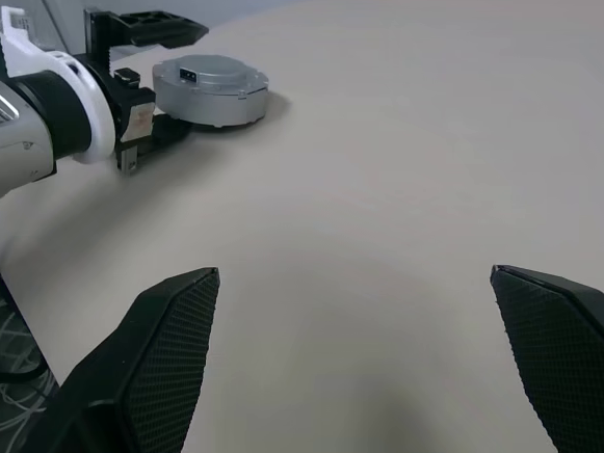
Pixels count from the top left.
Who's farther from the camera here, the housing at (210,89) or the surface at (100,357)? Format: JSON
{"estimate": "housing at (210,89)"}
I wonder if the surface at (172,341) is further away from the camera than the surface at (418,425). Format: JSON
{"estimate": false}
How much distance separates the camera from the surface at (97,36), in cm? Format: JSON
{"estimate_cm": 25.3}
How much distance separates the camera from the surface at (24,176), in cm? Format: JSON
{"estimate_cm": 22.4}
